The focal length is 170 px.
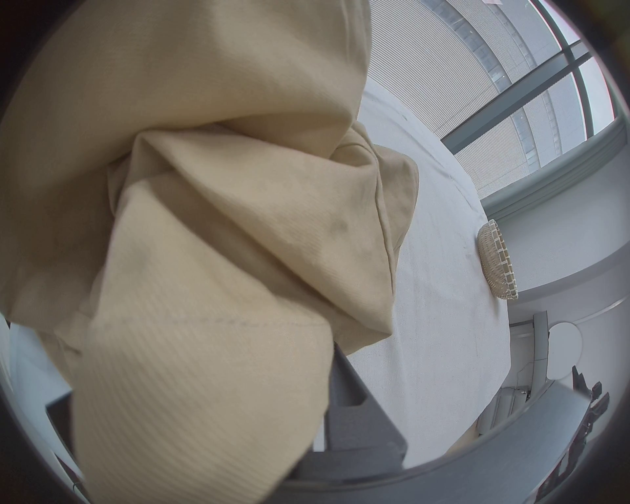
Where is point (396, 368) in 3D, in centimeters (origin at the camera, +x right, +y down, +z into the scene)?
(8.4, 11.9, 14.0)

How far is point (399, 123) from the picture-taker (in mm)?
405

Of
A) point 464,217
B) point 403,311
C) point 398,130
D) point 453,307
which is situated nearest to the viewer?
point 403,311

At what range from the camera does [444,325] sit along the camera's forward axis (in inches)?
7.94

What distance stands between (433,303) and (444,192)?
1.124 ft

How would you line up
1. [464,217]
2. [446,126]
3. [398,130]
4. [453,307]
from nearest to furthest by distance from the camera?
[453,307] → [398,130] → [464,217] → [446,126]

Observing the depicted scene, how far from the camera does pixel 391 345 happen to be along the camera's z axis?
0.15 m

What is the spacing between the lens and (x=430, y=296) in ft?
0.66

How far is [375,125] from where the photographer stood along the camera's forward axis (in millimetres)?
307

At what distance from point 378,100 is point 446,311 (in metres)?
0.61

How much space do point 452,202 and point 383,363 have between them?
1.570ft

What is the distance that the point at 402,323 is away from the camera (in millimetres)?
162

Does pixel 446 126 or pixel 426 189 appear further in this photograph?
pixel 446 126

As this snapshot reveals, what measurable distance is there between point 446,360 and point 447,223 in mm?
277

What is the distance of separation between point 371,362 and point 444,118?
1539 millimetres

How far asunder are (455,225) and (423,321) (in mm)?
297

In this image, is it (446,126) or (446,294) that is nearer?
(446,294)

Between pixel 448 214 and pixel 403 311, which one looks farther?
pixel 448 214

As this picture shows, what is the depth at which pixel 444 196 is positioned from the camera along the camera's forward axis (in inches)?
14.15

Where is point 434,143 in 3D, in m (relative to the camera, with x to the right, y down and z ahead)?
(0.584, -0.520, 0.623)

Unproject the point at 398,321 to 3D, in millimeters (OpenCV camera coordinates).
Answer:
(91, 74, 161)

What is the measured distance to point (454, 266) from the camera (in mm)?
270

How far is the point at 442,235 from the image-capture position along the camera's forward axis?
27.8 cm
